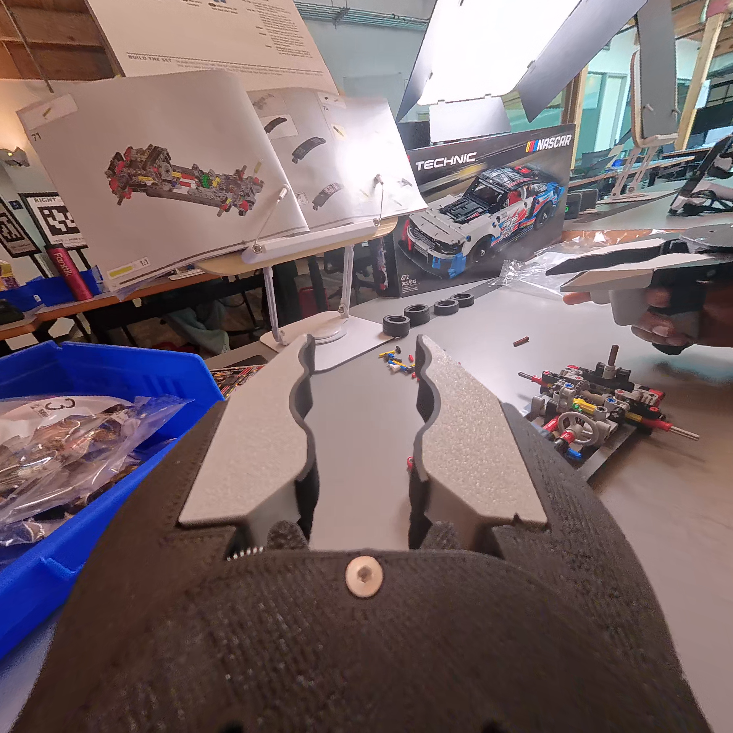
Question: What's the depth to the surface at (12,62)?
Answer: 372.4 cm

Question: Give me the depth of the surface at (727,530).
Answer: 17.9 cm

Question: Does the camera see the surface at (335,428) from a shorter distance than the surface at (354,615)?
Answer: no

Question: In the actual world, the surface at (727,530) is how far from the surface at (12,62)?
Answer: 685.8 cm

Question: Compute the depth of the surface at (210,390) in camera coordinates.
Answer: 27.4 cm

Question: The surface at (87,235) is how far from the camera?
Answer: 32.9 cm

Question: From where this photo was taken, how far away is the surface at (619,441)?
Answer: 23.3 cm

